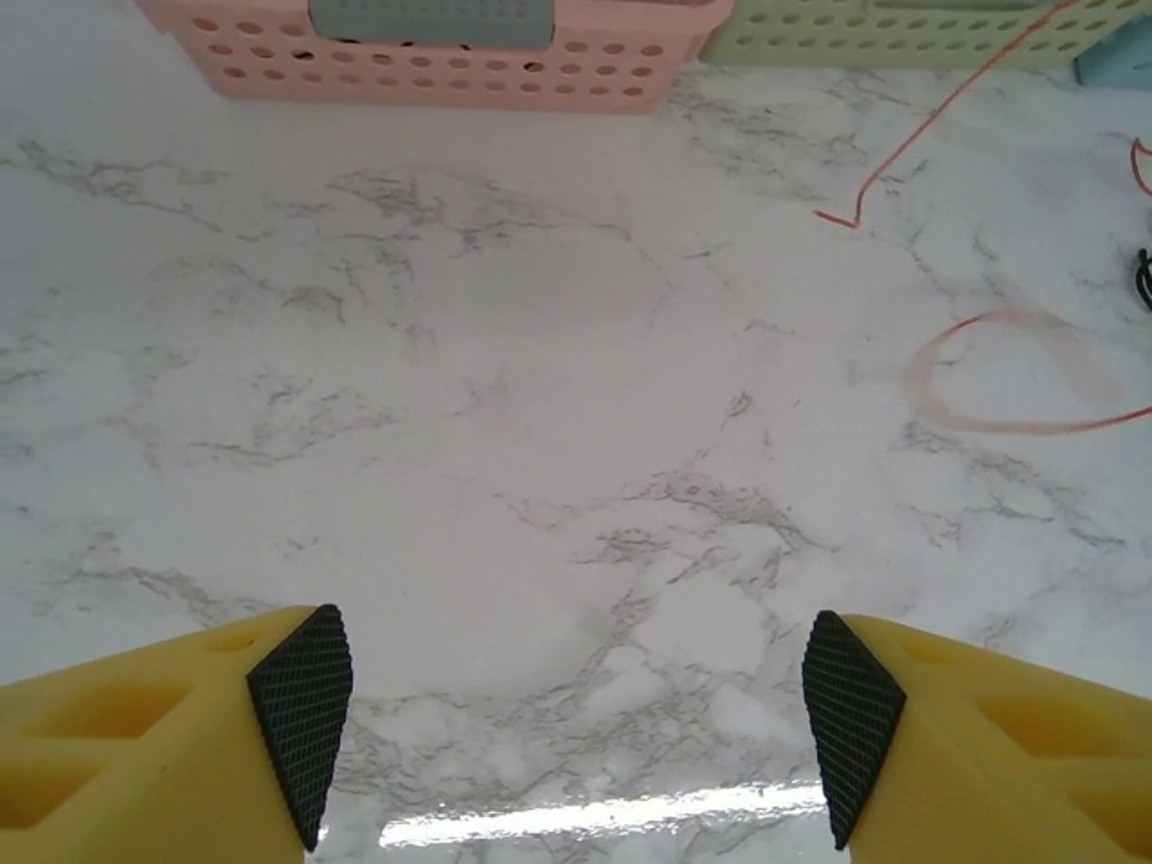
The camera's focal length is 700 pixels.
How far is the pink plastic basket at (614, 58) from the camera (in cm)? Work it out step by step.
Actual size ≈ 19.4 cm
Opposite edges: (191, 56), (695, 56)
Size in the image = 695 − 191 = 504 px
Depth = focal length × actual size / size in the image = 700 × 19.4 / 504 = 26.9 cm
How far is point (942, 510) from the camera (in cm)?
32.5
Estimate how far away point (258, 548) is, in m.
0.28
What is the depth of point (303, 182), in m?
0.30
